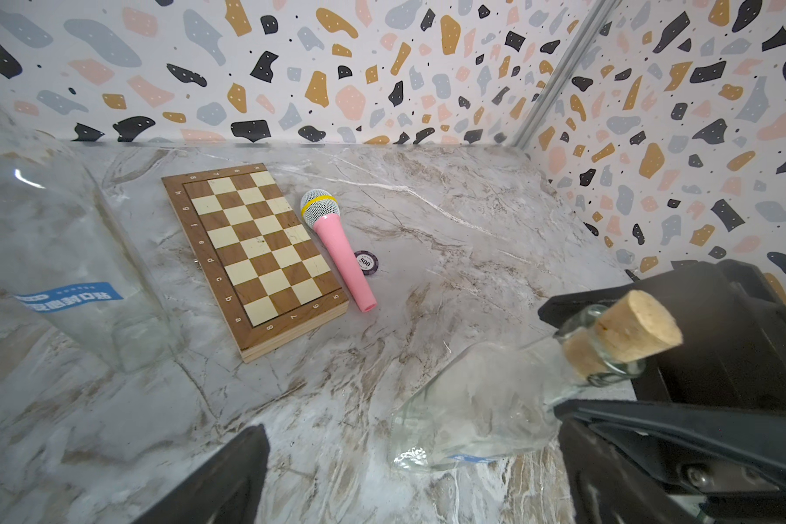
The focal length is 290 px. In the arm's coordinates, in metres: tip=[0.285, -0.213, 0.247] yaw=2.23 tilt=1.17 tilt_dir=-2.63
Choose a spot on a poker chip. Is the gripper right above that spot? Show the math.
Poker chip: pixel (366, 262)
Where the gripper would land: (330, 494)
Offset right in the image ≈ 0.002 m
Offset up in the image ≈ 0.251 m
Image right, in the arm's axes = (cos(yaw), sin(yaw)) = (cos(2.23), sin(2.23)) = (-0.612, 0.790)
Image up, in the arm's axes = (-sin(yaw), cos(yaw)) = (-0.790, -0.612)
Move = offset right × image right + offset up × image up = 0.002 × (-0.612, 0.790) + 0.251 × (-0.790, -0.612) = (-0.200, -0.152) m
New position = tip + move = (0.285, -0.213) + (-0.200, -0.152) = (0.085, -0.365) m
Distance to move = √((-0.200)² + (-0.152)²) = 0.251 m
Lined up (within 0.02 m)? 0.251 ≥ 0.02, so no
